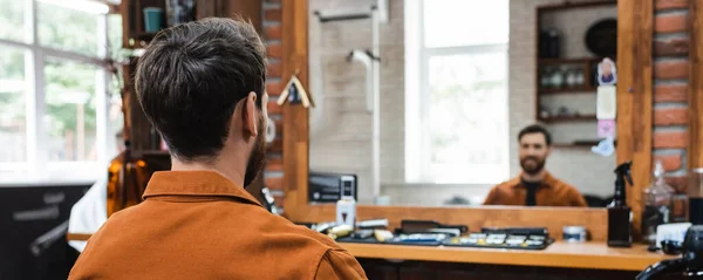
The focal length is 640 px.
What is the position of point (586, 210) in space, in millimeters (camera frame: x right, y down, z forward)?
(871, 261, 2371)

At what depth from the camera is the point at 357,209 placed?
268cm

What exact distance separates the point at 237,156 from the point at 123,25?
91.5 inches

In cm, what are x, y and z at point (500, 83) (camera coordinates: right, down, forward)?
(72, -27, 310)

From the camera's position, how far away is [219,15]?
2768mm

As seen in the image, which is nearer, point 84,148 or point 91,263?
point 91,263

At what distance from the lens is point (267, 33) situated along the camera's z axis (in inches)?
114

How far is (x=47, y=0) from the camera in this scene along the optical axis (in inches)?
235

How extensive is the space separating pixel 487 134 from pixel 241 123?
87.5 inches

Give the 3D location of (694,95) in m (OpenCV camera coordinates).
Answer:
(1.19, -0.15, 2.21)

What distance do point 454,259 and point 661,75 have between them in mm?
1014

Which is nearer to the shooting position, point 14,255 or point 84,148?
point 14,255

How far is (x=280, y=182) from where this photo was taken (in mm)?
2869

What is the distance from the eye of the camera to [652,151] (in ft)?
7.54

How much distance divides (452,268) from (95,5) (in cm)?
538

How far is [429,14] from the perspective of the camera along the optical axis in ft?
10.2

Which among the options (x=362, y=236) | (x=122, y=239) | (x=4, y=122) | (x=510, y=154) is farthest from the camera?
(x=4, y=122)

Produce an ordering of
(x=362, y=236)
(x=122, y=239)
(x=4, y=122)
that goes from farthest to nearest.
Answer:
(x=4, y=122), (x=362, y=236), (x=122, y=239)

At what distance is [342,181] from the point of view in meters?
2.78

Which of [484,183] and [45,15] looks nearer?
[484,183]

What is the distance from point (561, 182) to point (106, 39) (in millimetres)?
5278

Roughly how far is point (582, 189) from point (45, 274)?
249cm

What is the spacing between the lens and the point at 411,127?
3125mm
